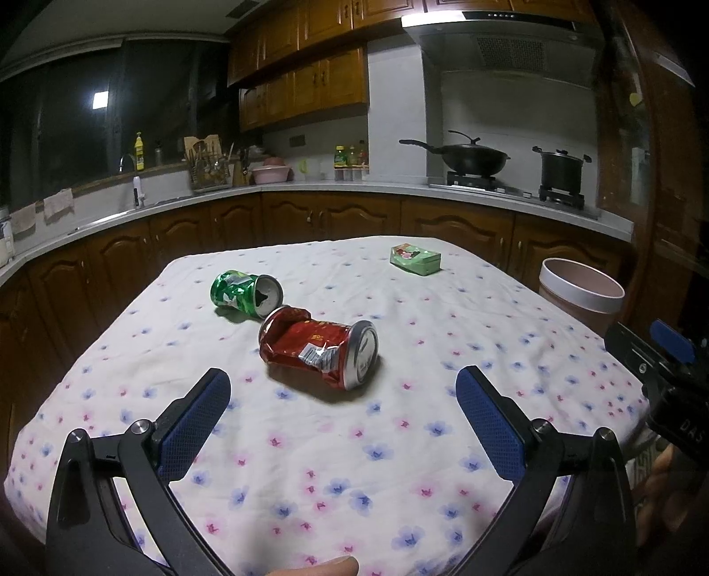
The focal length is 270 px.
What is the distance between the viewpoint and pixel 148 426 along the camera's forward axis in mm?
61

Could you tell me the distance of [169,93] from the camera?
1362 millimetres

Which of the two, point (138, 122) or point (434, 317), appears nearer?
point (434, 317)

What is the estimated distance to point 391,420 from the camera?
0.609 ft

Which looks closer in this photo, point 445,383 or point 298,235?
point 445,383

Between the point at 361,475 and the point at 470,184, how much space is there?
1236 mm

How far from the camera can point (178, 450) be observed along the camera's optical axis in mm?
63

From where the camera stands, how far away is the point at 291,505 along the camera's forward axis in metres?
0.12

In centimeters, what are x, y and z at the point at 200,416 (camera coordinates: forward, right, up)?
(8.0, -5.0, -4.4)

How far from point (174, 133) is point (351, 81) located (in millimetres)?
1352

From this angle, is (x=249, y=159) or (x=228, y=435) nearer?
(x=228, y=435)

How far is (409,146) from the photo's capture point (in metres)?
1.23

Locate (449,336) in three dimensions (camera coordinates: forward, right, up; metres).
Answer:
(0.281, 0.117, -0.050)

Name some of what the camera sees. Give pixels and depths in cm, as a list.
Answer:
- crushed green can (246, 293): 30.5 cm
- floral tablecloth (354, 451): 16.1 cm
- crushed red can (319, 352): 20.5 cm
- small green box (415, 259): 46.0 cm

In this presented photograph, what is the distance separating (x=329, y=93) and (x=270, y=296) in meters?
1.54

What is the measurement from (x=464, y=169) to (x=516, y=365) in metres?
1.11

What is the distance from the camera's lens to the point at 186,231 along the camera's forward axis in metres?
1.24

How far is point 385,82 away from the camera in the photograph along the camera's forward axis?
114.3cm
